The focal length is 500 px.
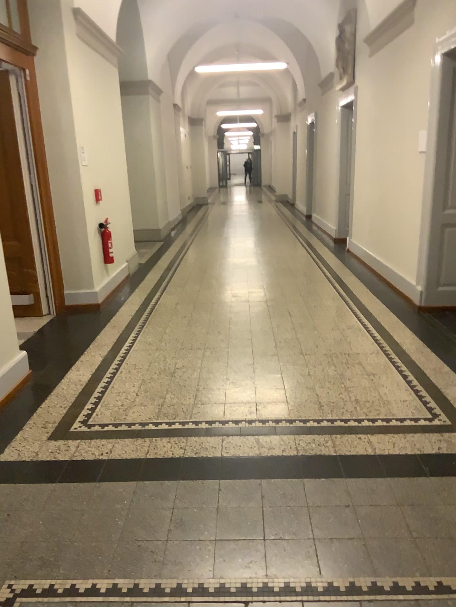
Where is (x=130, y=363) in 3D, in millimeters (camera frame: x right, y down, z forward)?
(-755, 518, 3939)

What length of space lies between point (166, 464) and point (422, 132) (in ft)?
12.4

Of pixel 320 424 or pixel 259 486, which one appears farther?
pixel 320 424

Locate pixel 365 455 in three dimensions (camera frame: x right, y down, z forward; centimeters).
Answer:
(72, 83, 262)

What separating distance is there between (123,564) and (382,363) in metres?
2.49

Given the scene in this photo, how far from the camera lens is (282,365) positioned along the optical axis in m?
3.81

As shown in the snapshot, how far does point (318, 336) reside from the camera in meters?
4.39

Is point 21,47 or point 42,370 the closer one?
point 42,370

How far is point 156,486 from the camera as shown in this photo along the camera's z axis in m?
2.43

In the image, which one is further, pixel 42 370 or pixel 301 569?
pixel 42 370

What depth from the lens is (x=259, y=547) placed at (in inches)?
79.1

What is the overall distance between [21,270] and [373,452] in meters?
2.83

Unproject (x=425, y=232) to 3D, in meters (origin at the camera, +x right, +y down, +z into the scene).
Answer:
(1.81, -0.59, 4.58)

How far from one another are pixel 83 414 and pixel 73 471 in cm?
62

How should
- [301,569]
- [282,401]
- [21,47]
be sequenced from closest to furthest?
[301,569]
[282,401]
[21,47]

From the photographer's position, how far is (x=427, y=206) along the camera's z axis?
14.9ft

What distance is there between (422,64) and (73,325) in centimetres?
412

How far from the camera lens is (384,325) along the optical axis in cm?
458

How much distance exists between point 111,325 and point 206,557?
10.4 ft

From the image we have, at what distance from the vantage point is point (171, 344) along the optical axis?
4.33 metres

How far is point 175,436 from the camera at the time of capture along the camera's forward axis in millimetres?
2873

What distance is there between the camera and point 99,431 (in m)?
2.96

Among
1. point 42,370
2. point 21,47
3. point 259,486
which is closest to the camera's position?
point 259,486
